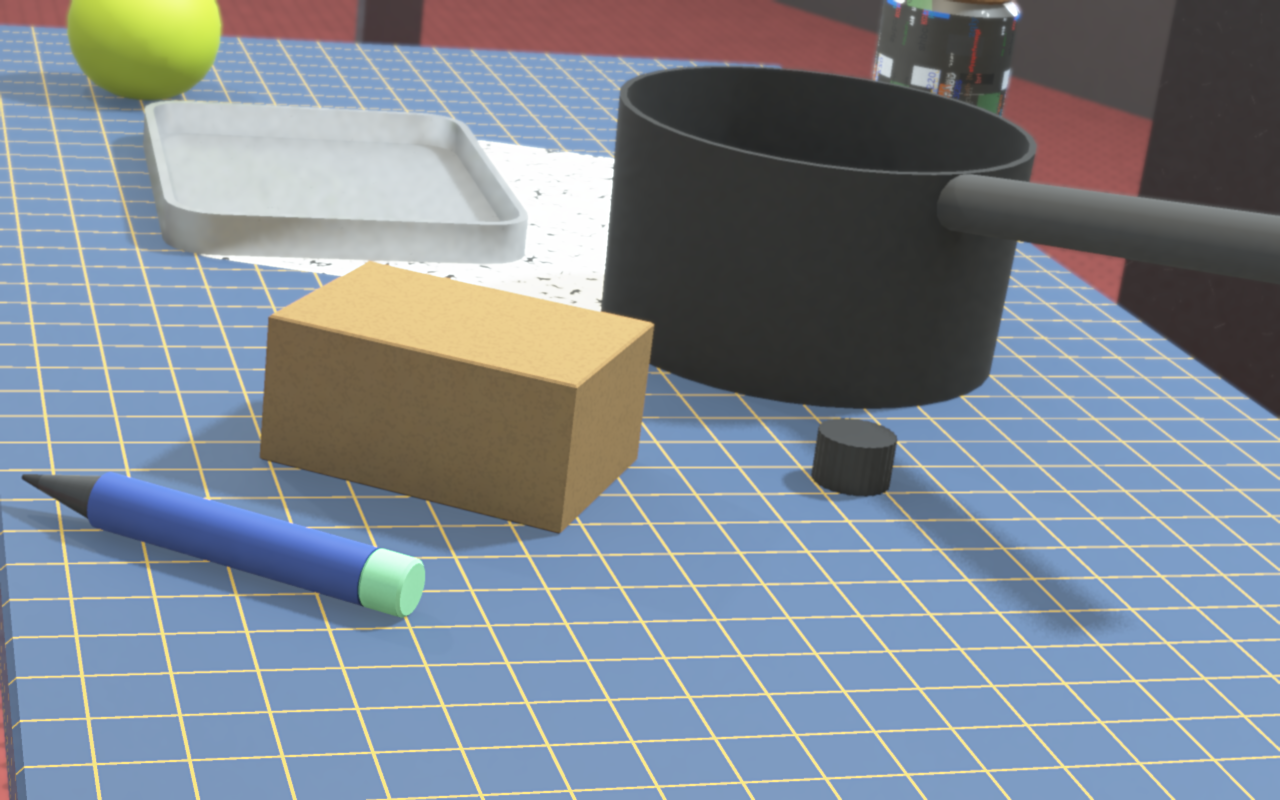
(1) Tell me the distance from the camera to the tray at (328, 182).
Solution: Estimated at 1.097 metres.
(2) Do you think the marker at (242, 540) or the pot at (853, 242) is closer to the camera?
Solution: Closer: the marker
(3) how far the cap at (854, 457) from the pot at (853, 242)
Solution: 0.100 metres
